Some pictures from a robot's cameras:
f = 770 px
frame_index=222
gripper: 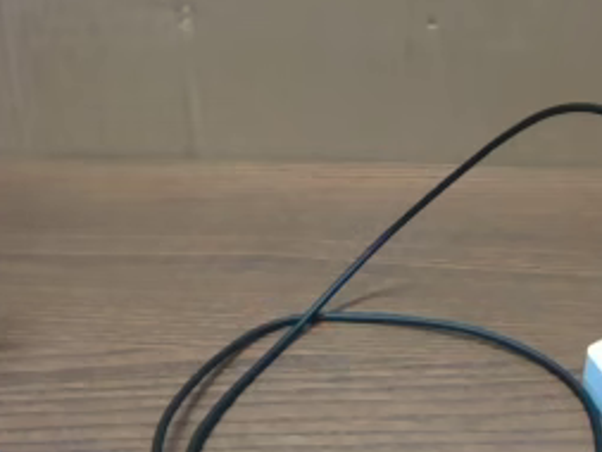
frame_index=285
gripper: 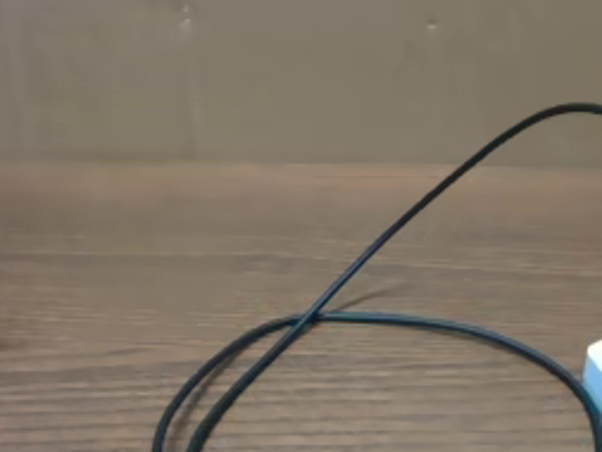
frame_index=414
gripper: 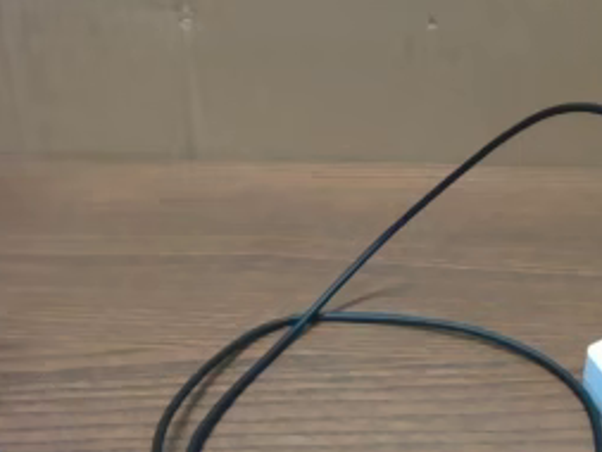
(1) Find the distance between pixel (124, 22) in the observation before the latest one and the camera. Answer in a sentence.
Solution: It's roughly 61.1 cm from the lens.
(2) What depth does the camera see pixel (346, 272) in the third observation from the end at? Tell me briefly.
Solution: Depth: 45.9 cm.
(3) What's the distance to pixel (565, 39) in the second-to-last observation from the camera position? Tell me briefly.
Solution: 56.1 cm or so.
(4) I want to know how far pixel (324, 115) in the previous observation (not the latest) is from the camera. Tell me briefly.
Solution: Maybe 61.9 cm.
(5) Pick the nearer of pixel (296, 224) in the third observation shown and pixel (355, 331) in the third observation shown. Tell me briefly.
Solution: Pixel (355, 331) in the third observation shown.
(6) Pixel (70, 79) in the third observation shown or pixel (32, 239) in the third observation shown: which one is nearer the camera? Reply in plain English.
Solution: Pixel (32, 239) in the third observation shown, by the look of it.
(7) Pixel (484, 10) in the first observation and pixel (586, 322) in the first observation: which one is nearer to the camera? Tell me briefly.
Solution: Going with pixel (586, 322) in the first observation.
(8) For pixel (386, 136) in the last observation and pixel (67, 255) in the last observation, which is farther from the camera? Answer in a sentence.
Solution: It would be pixel (386, 136) in the last observation.
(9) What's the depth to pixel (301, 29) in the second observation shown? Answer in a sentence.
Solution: Pixel (301, 29) in the second observation shown sits about 59.1 cm away.
